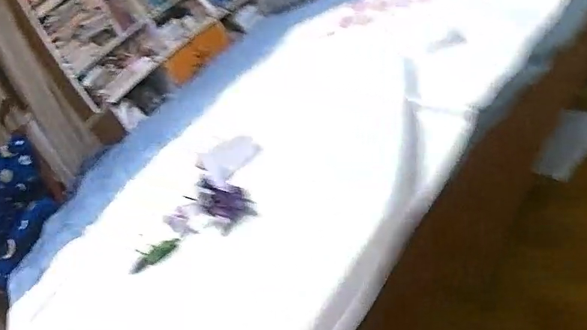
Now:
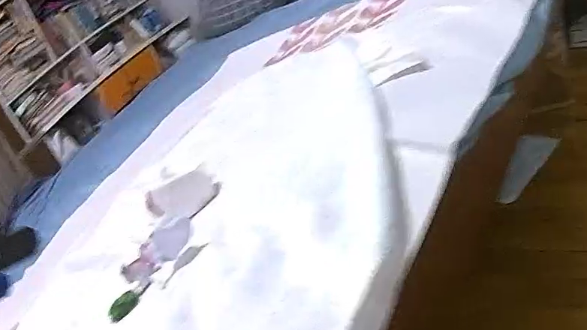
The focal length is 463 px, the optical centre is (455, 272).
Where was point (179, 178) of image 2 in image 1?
[226, 142]
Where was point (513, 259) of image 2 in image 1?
[560, 233]
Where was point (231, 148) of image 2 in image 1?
[280, 116]
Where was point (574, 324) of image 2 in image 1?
out of view
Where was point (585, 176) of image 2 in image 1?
out of view
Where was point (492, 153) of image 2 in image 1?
[527, 123]
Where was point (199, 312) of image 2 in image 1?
[225, 255]
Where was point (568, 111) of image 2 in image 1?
out of view
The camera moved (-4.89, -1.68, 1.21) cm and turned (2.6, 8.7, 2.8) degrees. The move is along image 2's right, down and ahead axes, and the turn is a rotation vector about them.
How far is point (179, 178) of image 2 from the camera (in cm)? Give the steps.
In image 1: (226, 142)
Lens distortion: too large to triangulate
Estimated depth: about 41.5 cm
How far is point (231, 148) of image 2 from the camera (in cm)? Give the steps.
In image 1: (280, 116)
Lens distortion: too large to triangulate
Estimated depth: about 56.5 cm
